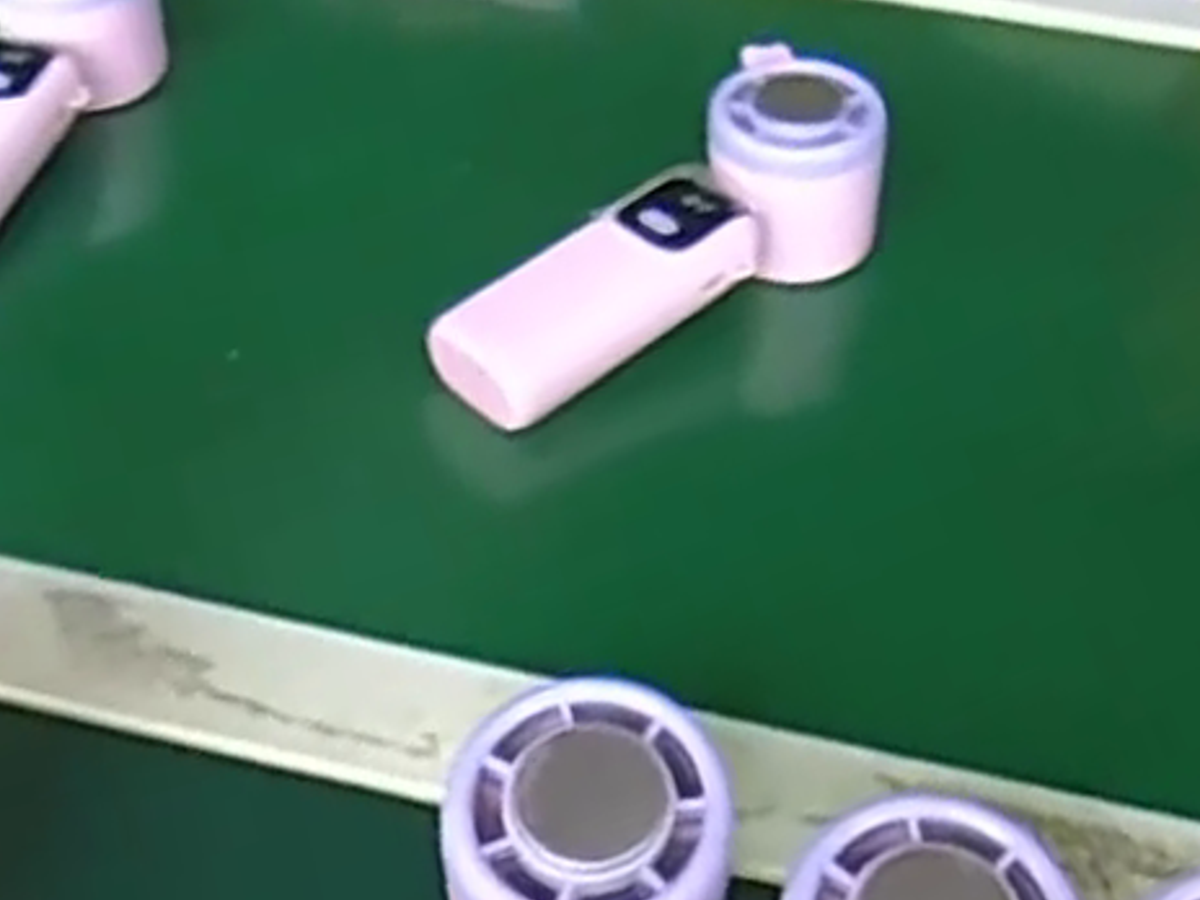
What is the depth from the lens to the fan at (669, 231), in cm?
53.4
